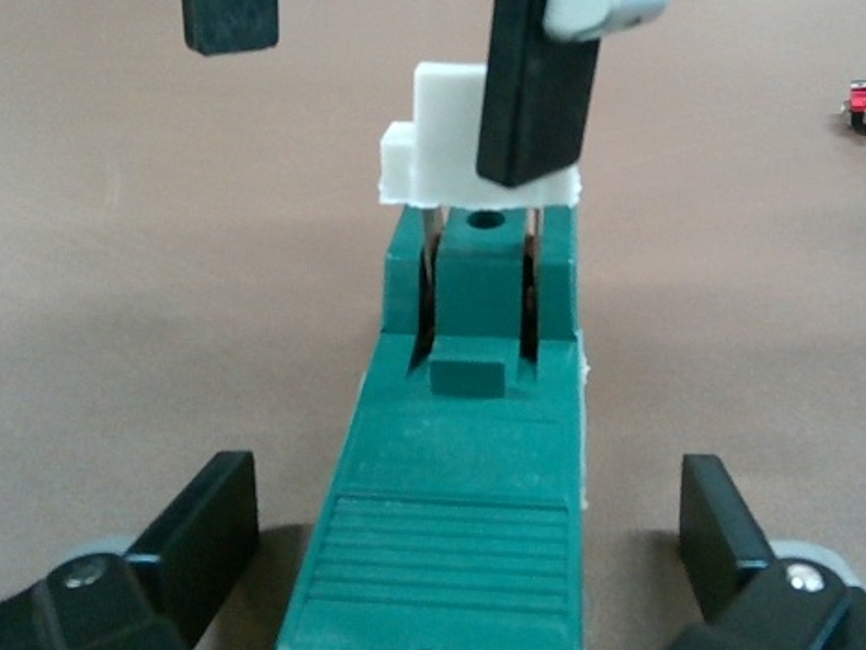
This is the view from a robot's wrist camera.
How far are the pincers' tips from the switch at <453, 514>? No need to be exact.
I estimate 5 cm.

